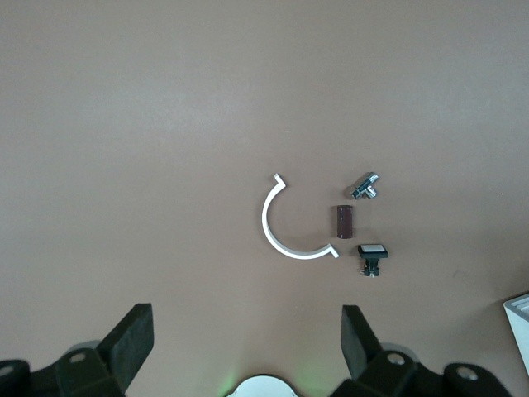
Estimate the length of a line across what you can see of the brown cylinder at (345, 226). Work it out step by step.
Physical span ≈ 6.4 cm
Opposite edges: (345, 205), (345, 238)
Span in the image = 238 − 205 = 33 px
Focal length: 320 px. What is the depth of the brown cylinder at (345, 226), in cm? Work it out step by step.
Depth = focal length × physical span / span in the image = 320 × 6.4 / 33 = 62.1 cm
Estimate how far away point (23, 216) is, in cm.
65.9
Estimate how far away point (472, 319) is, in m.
0.654
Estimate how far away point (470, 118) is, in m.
0.587
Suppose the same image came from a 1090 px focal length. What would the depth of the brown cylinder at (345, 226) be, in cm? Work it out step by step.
Depth = focal length × physical span / span in the image = 1090 × 6.4 / 33 = 211.4 cm
